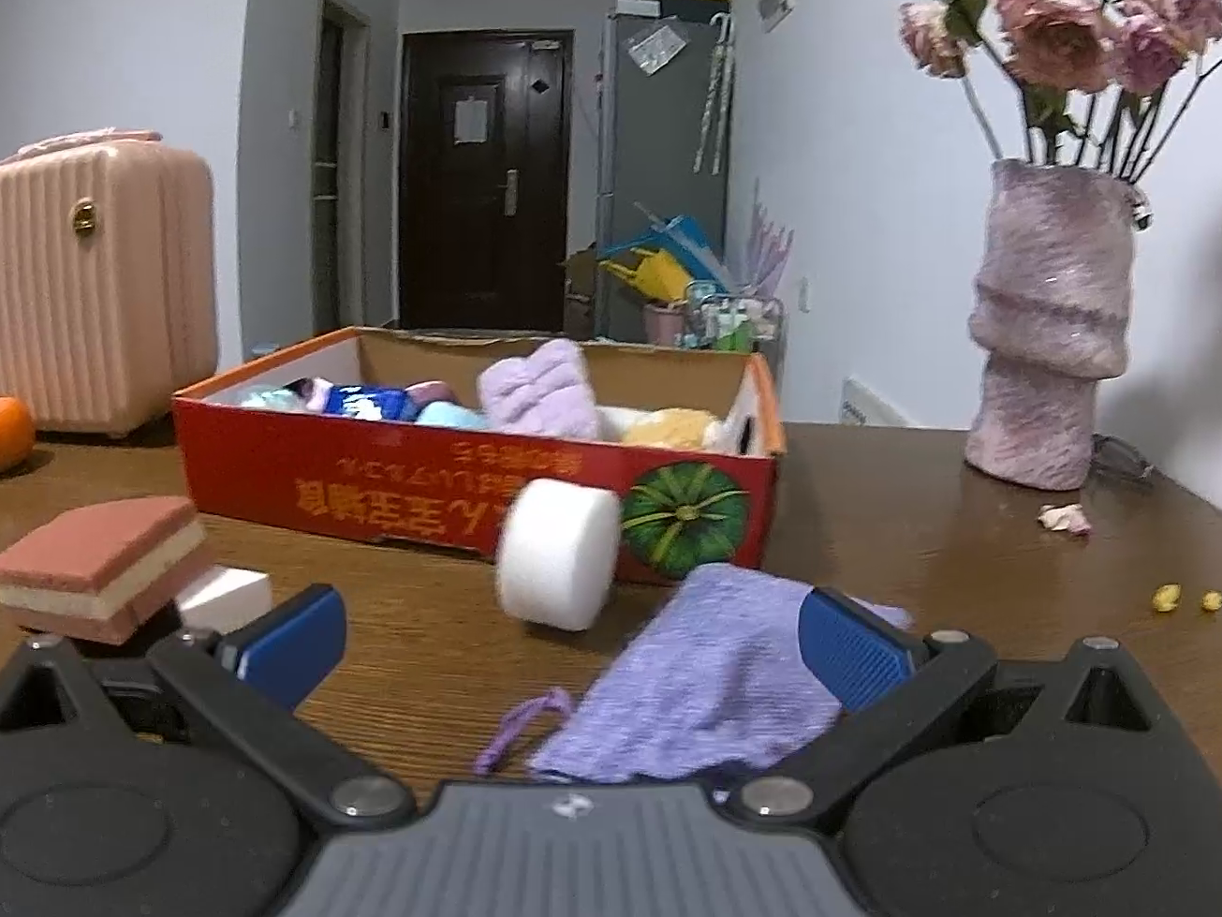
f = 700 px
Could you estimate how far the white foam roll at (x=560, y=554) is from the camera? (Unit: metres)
It's roughly 0.258 metres from the lens.
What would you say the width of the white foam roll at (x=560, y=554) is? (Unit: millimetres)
Best guess: 48 millimetres.
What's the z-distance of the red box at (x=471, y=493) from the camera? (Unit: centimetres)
About 32.3 centimetres.
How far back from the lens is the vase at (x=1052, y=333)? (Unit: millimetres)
Roughly 400 millimetres.
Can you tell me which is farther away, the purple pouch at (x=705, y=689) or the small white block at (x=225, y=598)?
The small white block is more distant.
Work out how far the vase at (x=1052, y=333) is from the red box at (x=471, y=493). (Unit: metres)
Around 0.399 metres, point to point.
